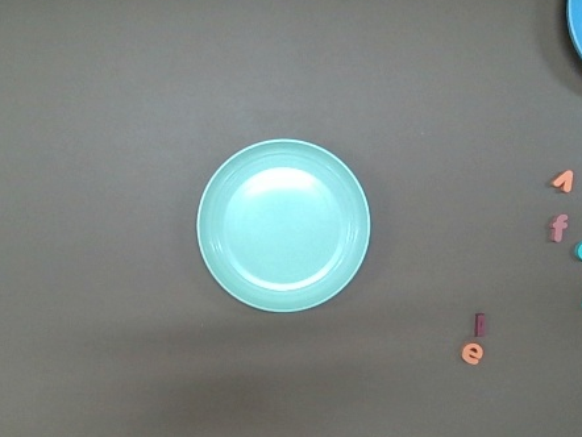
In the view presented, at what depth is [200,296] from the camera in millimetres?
603

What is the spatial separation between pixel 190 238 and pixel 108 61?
22.5 cm

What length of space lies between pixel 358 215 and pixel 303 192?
0.227 ft

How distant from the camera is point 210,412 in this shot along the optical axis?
0.607 meters

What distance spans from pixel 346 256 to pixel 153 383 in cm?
28.1

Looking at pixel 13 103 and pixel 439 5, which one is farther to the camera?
pixel 439 5

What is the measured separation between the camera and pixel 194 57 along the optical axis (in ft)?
1.956

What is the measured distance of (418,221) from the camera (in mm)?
622

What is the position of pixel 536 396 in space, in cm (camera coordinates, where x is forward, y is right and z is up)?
(64.1, 30.7, -22.4)

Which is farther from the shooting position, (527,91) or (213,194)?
(527,91)

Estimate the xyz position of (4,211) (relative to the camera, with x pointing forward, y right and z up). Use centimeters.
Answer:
(58.2, -33.9, 0.9)

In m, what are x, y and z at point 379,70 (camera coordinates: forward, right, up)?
(0.614, 0.102, 0.171)

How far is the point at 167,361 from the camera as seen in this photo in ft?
1.974

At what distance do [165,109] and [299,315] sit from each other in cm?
29.0

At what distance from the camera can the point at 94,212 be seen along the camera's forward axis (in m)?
0.591

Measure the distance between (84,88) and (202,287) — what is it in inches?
10.55

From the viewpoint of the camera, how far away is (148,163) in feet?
1.951

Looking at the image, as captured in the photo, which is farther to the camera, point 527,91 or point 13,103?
point 527,91

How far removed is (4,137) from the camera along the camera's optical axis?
58.0 centimetres

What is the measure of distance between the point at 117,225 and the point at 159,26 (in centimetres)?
23.4

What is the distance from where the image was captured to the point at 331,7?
608mm
